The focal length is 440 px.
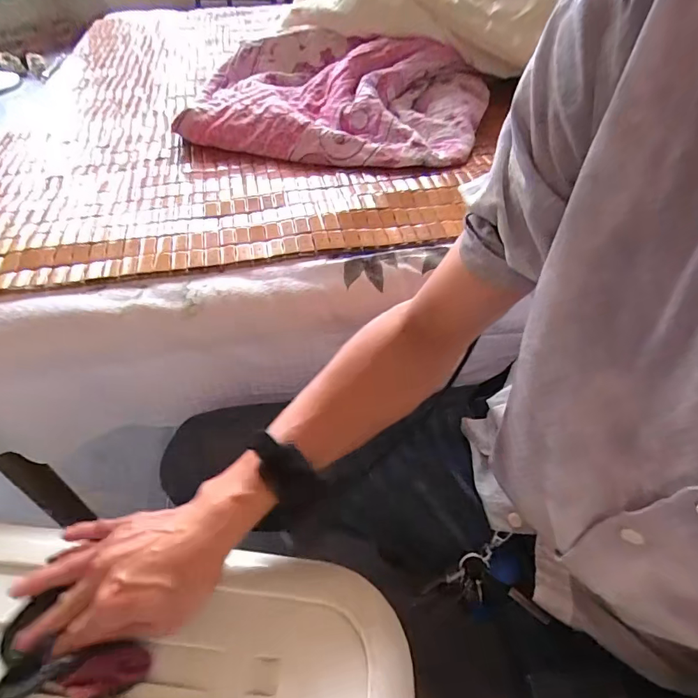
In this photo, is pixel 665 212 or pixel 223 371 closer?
pixel 665 212

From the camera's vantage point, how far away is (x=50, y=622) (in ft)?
1.13

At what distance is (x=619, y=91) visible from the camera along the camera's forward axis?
19.1 centimetres

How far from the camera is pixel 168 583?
0.32 m

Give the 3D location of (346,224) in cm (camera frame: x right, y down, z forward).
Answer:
(-0.3, -14.8, 52.6)

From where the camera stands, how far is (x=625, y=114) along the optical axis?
0.19 meters

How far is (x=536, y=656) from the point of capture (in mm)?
630

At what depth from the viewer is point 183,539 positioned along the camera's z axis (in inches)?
13.11

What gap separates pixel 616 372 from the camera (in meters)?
0.24

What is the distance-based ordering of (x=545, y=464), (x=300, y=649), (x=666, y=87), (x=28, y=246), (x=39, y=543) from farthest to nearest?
(x=28, y=246) → (x=39, y=543) → (x=300, y=649) → (x=545, y=464) → (x=666, y=87)

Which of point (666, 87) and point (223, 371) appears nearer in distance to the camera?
point (666, 87)

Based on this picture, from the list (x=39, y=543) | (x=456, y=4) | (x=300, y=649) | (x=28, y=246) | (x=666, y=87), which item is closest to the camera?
(x=666, y=87)

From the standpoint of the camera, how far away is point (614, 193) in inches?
8.22

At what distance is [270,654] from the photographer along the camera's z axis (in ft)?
1.12

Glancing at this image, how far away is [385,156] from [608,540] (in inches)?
20.45

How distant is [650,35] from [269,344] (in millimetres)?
411

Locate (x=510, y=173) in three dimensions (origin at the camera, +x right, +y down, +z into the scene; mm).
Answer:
(99, -108, 271)

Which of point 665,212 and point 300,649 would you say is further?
point 300,649

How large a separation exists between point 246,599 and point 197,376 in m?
0.25

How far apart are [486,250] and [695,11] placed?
142 mm

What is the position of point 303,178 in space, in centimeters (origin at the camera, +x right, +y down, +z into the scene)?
(-6.2, -23.1, 60.1)

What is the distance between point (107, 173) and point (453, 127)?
518mm

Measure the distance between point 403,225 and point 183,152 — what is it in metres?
0.39
